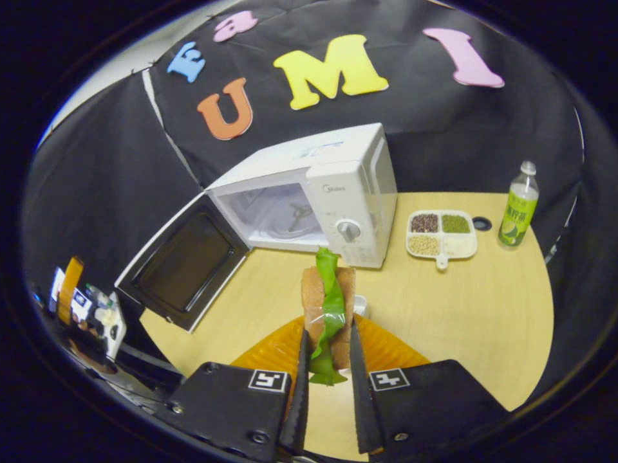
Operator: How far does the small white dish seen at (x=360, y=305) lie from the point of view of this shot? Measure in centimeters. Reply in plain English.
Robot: The distance between the lens and the small white dish seen at (x=360, y=305) is 32.8 centimeters.
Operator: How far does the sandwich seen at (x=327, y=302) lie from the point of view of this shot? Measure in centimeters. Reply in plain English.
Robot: The distance between the lens and the sandwich seen at (x=327, y=302) is 11.6 centimeters.
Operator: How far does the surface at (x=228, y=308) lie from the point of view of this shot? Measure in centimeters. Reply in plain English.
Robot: The distance between the lens and the surface at (x=228, y=308) is 46.8 centimeters.
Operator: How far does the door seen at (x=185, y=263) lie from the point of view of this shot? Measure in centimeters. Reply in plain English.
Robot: The distance between the lens and the door seen at (x=185, y=263) is 44.9 centimeters.
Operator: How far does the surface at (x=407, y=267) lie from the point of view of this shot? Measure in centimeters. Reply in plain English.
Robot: The distance between the lens and the surface at (x=407, y=267) is 38.0 centimeters.
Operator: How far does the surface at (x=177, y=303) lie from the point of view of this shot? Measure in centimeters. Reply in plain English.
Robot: The distance between the lens and the surface at (x=177, y=303) is 42.1 centimeters.
